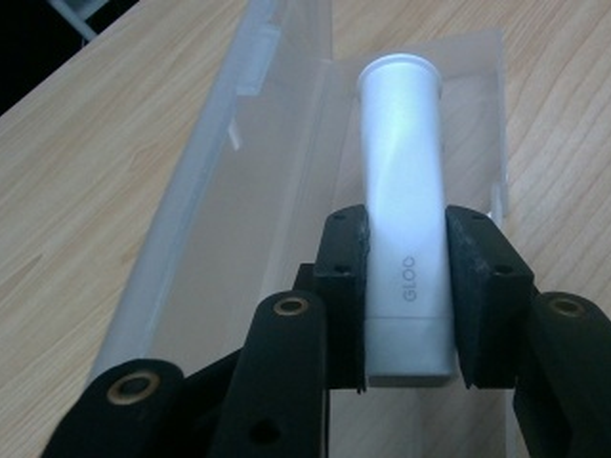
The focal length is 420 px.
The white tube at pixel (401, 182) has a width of 2 centimeters.
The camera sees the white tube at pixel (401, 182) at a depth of 10 centimeters.
